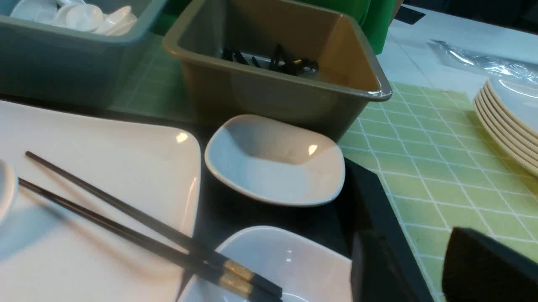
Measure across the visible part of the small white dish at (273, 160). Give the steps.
True span: about 12.4 cm
Edges: (208, 143), (343, 182)
Span in pixels = sqrt((343 - 208)^2 + (182 - 143)^2) = 141 px
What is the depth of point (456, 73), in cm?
77.1
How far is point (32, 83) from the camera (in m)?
0.389
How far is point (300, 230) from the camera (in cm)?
32.2
